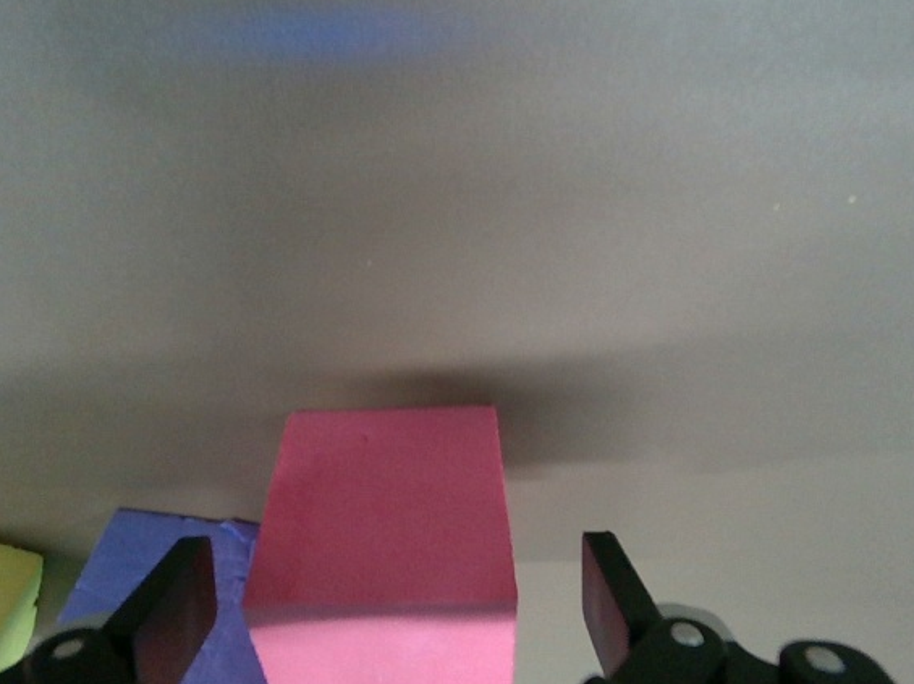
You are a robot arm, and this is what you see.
Find the depth of the pink block at (380, 586).
13.1 centimetres
Give the lateral move that would center the gripper on the pink block at (380, 586).
Left by 0.2 centimetres
